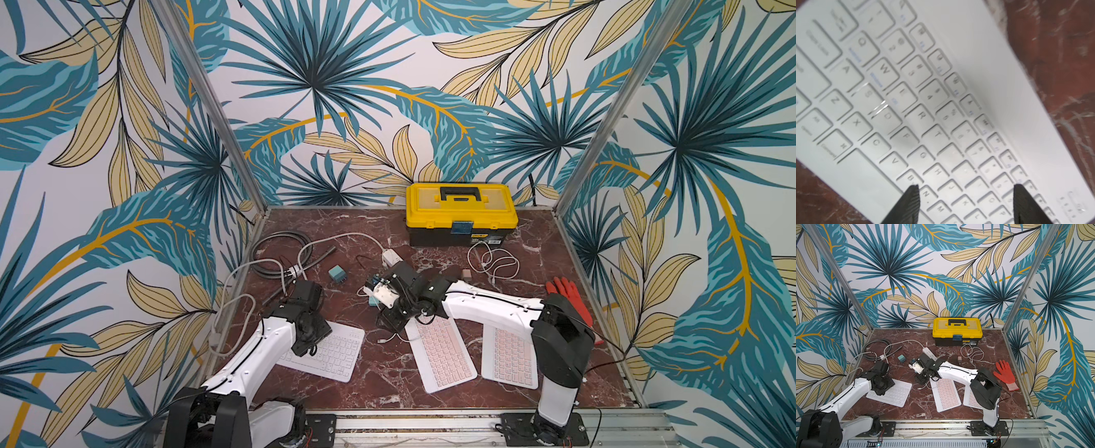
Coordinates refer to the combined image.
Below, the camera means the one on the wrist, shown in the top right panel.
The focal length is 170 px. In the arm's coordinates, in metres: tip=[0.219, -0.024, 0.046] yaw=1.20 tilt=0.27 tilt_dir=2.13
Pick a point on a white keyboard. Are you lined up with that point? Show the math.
White keyboard: at (905, 90)
Going straight down, the gripper lands at: (958, 158)
Error right in the image ~ -0.032 m
Error up in the image ~ 0.049 m
Image right, in the arm's axes = (cos(yaw), sin(yaw)) = (cos(1.20), sin(1.20)) = (0.362, 0.932)
Image up, in the arm's axes = (-sin(yaw), cos(yaw)) = (-0.932, 0.362)
Move = error right * image right + error up * image up = -0.032 * (0.362, 0.932) + 0.049 * (-0.932, 0.362) = (-0.057, -0.012) m
Goal = tip + move = (0.219, -0.024) + (-0.057, -0.012) = (0.162, -0.036) m
Length of the move = sqrt((-0.057)**2 + (-0.012)**2) = 0.058 m
Lined up (within 0.02 m)? 0.058 >= 0.02, so no
